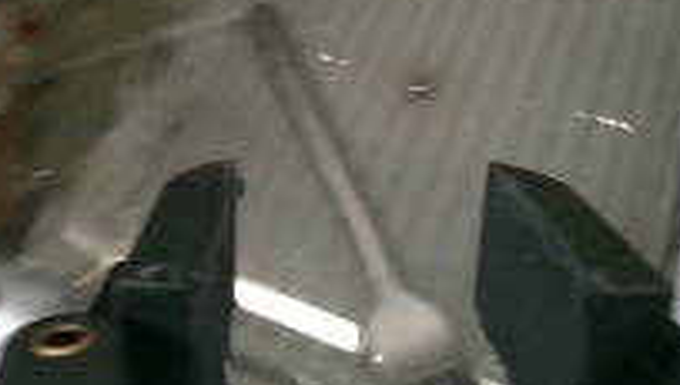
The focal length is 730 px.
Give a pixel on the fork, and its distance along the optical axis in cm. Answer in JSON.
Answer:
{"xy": [350, 205], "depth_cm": 23.3}

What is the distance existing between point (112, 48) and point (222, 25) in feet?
0.215

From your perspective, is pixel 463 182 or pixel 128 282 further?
pixel 463 182

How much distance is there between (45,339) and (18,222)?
174 mm

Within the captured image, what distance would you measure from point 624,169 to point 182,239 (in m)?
0.189

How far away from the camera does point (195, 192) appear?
0.300 ft

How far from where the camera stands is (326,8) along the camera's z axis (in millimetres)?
279

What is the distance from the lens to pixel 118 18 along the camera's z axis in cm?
20.8

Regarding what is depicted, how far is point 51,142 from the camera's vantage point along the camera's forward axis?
0.206 meters

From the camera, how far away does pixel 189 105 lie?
25.7cm

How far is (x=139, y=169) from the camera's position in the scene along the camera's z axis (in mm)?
242

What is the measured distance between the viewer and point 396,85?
0.845 feet

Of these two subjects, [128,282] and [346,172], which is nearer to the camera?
[128,282]

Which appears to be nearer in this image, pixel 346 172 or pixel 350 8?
pixel 346 172

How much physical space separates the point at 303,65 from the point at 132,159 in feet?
0.231

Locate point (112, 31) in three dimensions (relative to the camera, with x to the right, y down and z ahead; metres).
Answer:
(-0.067, -0.047, 0.208)

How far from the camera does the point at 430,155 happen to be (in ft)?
0.793

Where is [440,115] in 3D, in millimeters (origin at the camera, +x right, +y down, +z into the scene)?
(34, -26, 250)
